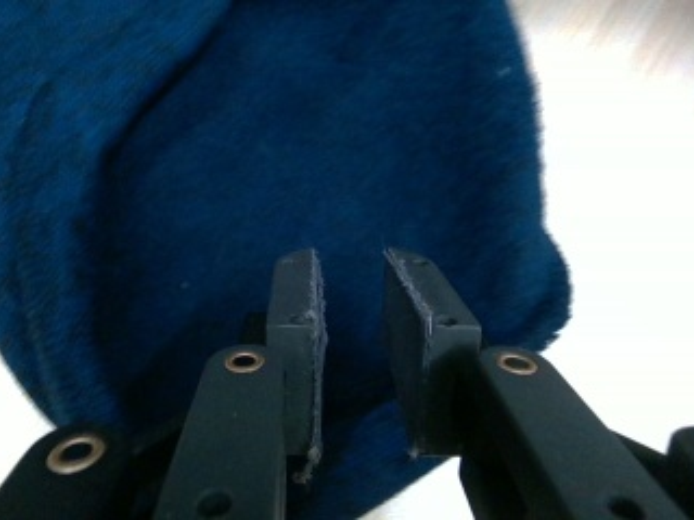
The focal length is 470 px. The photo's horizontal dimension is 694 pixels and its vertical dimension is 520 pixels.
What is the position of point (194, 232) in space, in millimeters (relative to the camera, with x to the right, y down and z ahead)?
(-39, -7, 118)

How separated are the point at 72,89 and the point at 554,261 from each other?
0.441ft

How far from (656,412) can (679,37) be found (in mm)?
144

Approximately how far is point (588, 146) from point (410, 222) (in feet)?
0.249

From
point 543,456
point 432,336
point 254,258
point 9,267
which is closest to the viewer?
point 543,456

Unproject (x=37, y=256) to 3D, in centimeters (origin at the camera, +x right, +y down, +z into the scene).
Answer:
(-6.8, -0.1, 9.8)

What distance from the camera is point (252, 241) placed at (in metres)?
0.121

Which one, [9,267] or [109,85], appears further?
[109,85]

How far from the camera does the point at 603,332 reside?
5.68 inches

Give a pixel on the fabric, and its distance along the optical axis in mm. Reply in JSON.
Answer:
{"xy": [209, 139], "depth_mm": 130}

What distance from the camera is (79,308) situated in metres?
0.098

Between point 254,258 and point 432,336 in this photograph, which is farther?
point 254,258

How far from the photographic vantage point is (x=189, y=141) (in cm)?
12.9

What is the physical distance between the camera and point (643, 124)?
6.80 inches

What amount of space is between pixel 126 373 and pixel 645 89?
0.639ft

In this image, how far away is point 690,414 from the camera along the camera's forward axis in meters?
0.141

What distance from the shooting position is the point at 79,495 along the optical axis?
0.161 ft

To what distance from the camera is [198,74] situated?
13.9cm
